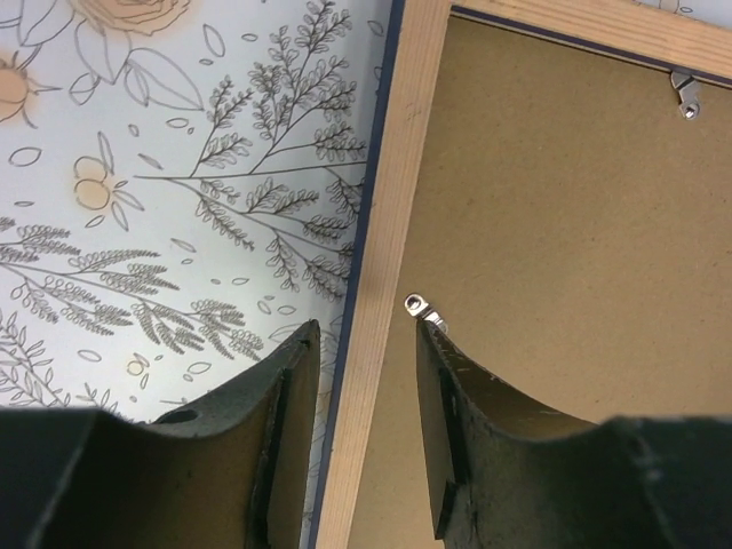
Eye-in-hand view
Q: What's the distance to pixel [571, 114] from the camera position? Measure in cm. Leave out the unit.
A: 17.0
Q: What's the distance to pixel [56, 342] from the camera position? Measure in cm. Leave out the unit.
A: 16.3
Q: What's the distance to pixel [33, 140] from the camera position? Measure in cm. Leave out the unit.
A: 14.1
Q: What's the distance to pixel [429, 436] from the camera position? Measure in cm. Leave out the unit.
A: 11.3
